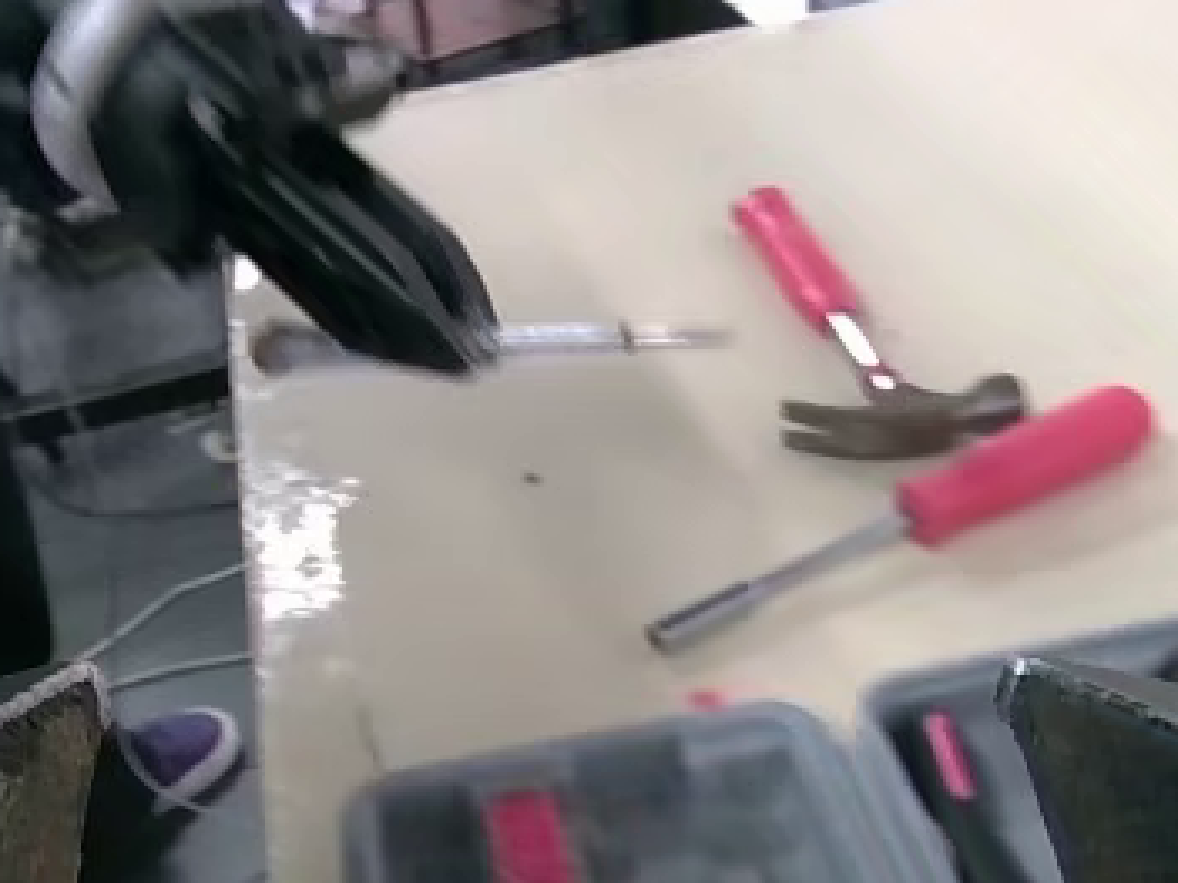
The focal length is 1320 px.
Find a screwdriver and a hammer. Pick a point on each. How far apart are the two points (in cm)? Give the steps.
Screwdriver: pixel (1092, 431), depth ≈ 37.4 cm
Hammer: pixel (907, 421), depth ≈ 40.0 cm
Difference across the image ≈ 4.5 cm
Depth difference = 40.0 − 37.4 = 2.6 cm
Distance = √(difference across the image² + depth difference²) = √(4.5² + 2.6²) = 5.2 cm
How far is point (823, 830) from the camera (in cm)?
29.2
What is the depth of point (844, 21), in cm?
69.3
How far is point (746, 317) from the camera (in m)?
0.487
